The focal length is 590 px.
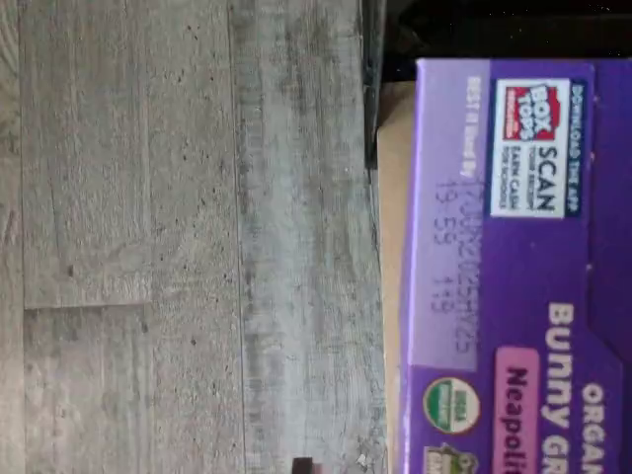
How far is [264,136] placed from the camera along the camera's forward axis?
38.9cm

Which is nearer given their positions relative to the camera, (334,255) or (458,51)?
(458,51)

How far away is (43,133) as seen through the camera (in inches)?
15.57

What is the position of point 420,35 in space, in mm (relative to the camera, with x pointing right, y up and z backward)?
(42, 93, -262)

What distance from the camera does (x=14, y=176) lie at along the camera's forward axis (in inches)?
15.55

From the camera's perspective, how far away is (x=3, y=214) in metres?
0.394

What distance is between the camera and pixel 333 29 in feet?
1.282

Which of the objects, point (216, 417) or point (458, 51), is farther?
point (216, 417)

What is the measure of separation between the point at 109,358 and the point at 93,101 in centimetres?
16.9

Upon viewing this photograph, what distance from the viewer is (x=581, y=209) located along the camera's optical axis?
0.354ft

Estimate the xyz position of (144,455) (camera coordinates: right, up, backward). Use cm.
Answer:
(-11.4, -13.2, -38.0)

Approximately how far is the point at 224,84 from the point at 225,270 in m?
0.122

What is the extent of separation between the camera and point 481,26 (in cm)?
25.6

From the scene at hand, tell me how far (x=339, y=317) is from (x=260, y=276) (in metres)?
0.057

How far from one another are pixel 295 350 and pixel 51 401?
160 millimetres

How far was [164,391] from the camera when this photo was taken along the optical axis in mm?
382

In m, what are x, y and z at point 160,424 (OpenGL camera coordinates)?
(-0.104, -0.112, -0.381)

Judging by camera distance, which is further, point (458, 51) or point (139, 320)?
point (139, 320)

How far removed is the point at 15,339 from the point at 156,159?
148 millimetres

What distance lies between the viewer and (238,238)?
15.18 inches

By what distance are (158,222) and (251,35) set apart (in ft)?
0.450
